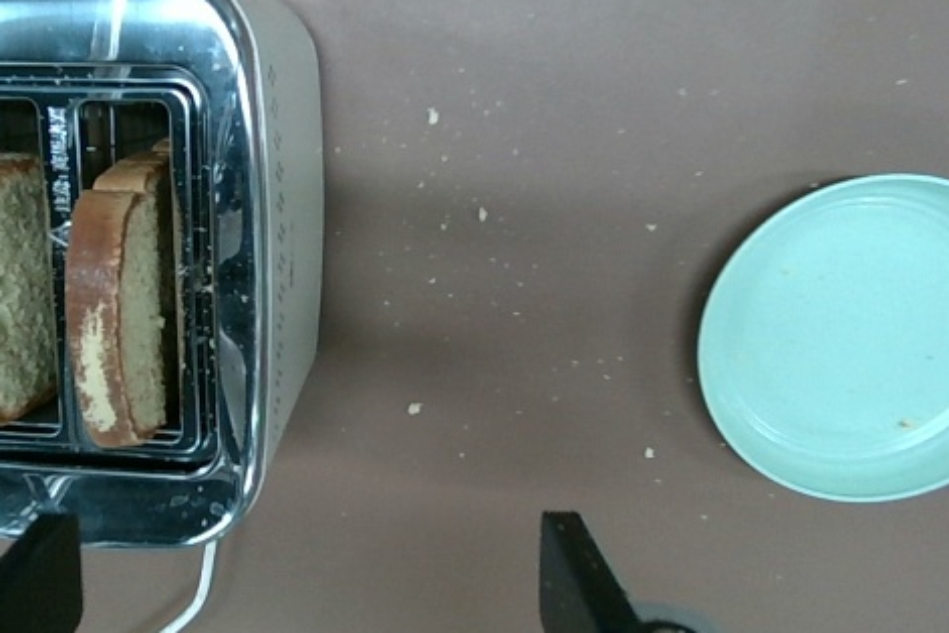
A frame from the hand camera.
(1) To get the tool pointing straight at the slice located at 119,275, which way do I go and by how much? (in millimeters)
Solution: left: 71 mm, up: 39 mm
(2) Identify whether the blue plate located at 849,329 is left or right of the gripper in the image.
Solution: right
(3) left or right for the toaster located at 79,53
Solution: left
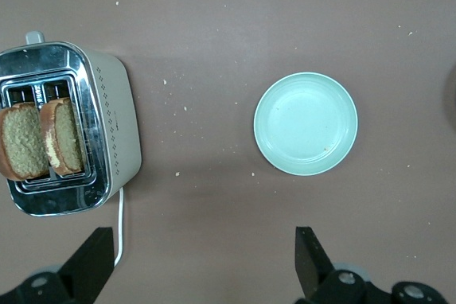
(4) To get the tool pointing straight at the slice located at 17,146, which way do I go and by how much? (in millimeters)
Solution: left: 265 mm, up: 0 mm
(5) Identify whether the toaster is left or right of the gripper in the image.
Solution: left
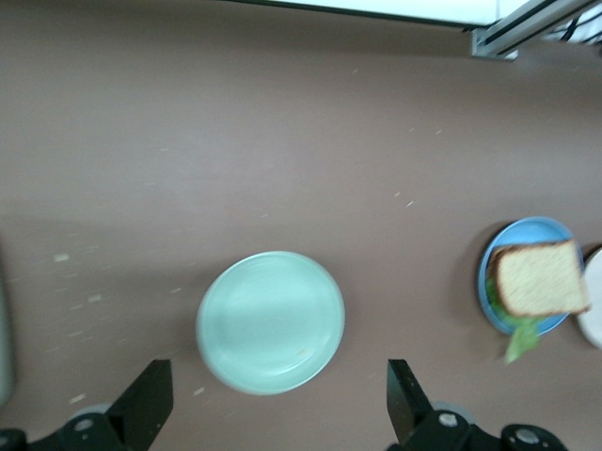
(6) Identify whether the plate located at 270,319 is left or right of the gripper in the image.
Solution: left
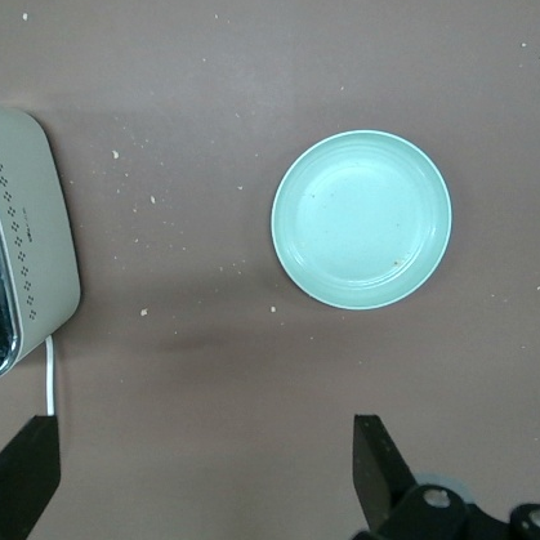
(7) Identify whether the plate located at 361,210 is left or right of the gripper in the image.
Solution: right
